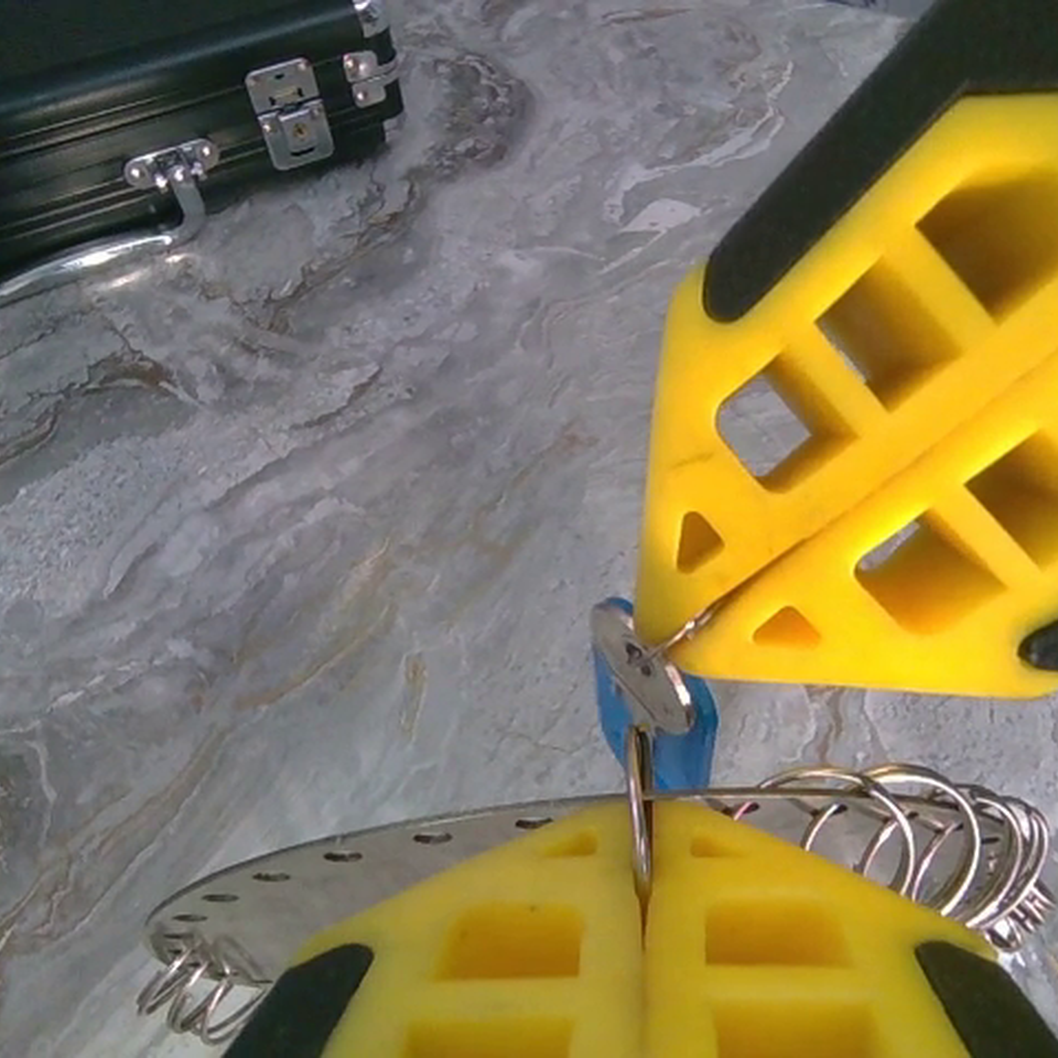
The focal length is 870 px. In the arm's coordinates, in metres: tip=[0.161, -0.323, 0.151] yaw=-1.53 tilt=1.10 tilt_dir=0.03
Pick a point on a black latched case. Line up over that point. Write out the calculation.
Black latched case: at (82, 126)
Spot straight below the gripper: (626, 1030)
Gap right in the image ≈ -0.201 m
Gap up in the image ≈ 0.278 m
Image right, in the arm's axes = (cos(yaw), sin(yaw)) = (cos(-1.53), sin(-1.53)) = (0.041, -0.999)
Image up, in the arm's axes = (-sin(yaw), cos(yaw)) = (0.999, 0.041)
Move = gap right × image right + gap up × image up = -0.201 × (0.041, -0.999) + 0.278 × (0.999, 0.041) = (0.269, 0.212) m
Target = tip + move = (0.161, -0.323) + (0.269, 0.212) = (0.430, -0.111) m
Length of the move = √(0.269² + 0.212²) = 0.342 m
Lined up already (within 0.02 m)? 0.342 ≥ 0.02, so no
